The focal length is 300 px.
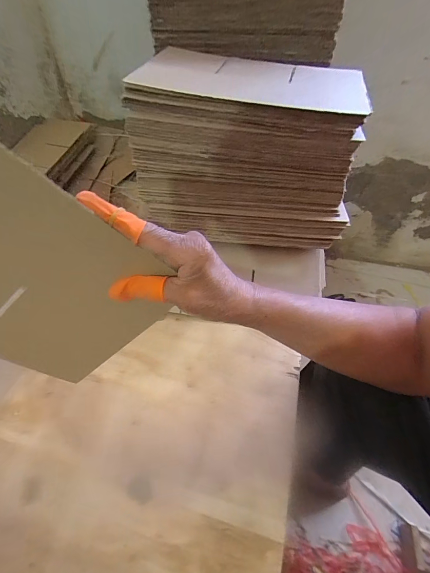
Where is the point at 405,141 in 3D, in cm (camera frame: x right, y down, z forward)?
(49.9, -38.0, 79.8)

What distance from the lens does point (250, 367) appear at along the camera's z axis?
0.488 meters

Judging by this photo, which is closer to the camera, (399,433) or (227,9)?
(399,433)

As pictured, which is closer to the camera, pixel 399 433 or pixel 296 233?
pixel 399 433

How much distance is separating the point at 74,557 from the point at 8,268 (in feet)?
1.087

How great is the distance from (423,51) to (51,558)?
1040 mm

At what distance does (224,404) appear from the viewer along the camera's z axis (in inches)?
17.75

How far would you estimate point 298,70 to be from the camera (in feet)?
1.669

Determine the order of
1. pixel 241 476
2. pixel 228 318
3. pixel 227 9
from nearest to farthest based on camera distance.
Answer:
pixel 228 318 → pixel 241 476 → pixel 227 9

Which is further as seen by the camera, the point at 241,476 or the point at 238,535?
the point at 241,476

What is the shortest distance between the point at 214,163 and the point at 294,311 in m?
0.293

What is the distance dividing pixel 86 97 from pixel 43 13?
8.06 inches

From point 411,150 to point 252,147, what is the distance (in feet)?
2.019

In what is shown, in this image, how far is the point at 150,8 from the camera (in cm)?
56.1

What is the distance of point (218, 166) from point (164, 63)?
0.637 ft

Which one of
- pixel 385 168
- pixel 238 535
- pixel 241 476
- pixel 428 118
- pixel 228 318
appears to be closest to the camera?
pixel 228 318

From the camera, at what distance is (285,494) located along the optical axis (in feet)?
1.262

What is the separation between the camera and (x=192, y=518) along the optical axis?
0.370 m

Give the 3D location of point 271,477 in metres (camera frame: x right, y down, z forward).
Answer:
(0.073, 0.250, 0.396)

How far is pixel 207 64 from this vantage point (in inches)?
20.16

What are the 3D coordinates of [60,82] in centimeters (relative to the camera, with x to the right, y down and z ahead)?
(-46.3, -61.0, 91.0)

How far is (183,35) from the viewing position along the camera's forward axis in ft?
1.901

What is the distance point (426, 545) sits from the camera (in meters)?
0.634
